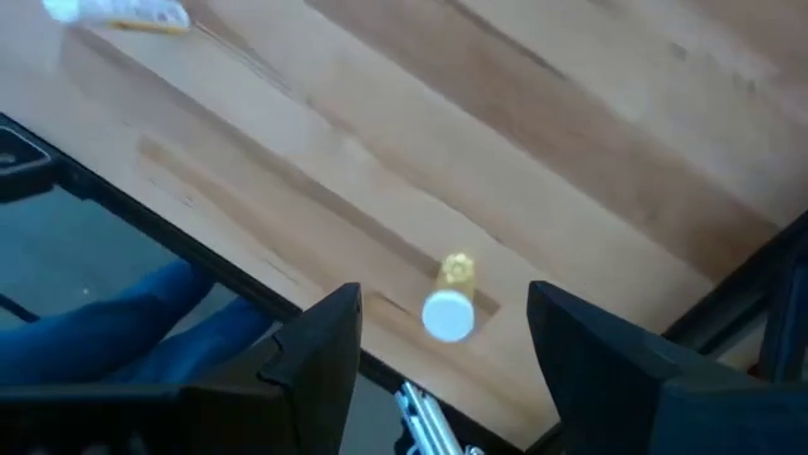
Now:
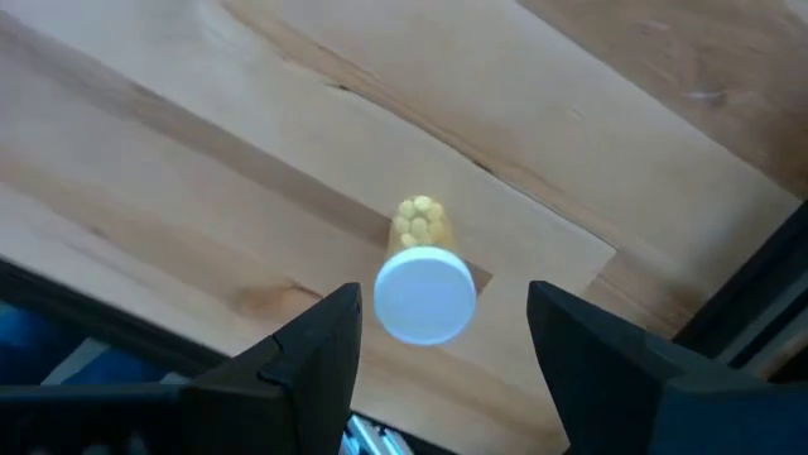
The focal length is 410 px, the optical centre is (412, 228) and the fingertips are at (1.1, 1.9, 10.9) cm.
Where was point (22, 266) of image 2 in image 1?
[233, 264]
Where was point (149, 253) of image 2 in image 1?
[300, 265]
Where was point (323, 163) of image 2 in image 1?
[404, 227]
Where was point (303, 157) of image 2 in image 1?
[392, 222]
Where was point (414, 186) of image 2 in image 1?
[457, 246]
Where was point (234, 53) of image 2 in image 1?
[360, 163]
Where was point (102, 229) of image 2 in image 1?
[277, 248]
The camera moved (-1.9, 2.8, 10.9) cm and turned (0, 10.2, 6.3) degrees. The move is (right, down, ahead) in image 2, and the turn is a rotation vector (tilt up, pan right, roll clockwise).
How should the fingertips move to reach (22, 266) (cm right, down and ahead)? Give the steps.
In image 1: (233, 264)
Lens distortion: small
Corrected for the turn = (233, 264) rotated by (0, -10.2, -6.3) degrees = (144, 293)
Disparity in x = 144 - 22 = 122 px
Pixels from centre = 144 - 412 = -268 px
Depth = (focal length × move right - pixels from centre × move ahead) / disparity = (410 × (-1.9) - (-268) × 10.9) / 122 = (-779 - (-2921.2)) / 122 = 2142.2 / 122 = 17.6 cm
Right of the camera ≈ -17.0 cm
Down from the camera ≈ 1.6 cm
From the fingertips = (right, down, depth) - fingertips = (-17.0, 1.6, 17.6) - (1.1, 1.9, 10.9) = (-18.1, -0.3, 6.7) cm
Between the fingers? no
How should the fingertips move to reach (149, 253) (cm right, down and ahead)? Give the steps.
In image 1: (300, 265)
Lens distortion: small
Corrected for the turn = (300, 265) rotated by (0, -10.2, -6.3) degrees = (222, 285)
Disparity in x = 222 - 149 = 73 px
Pixels from centre = 222 - 412 = -190 px
Depth = (focal length × move right - pixels from centre × move ahead) / disparity = (410 × (-1.9) - (-190) × 10.9) / 73 = (-779 - (-2071)) / 73 = 1292 / 73 = 17.7 cm
Right of the camera = (x - centre x) × depth / focal length = (149 - 412) × 17.7 / 410 = -11.4 cm
Down from the camera = (y - centre y) × depth / focal length = (253 - 228) × 17.7 / 410 = 1.1 cm
From the fingertips = (right, down, depth) - fingertips = (-11.4, 1.1, 17.7) - (1.1, 1.9, 10.9) = (-12.5, -0.8, 6.8) cm
Between the fingers? no
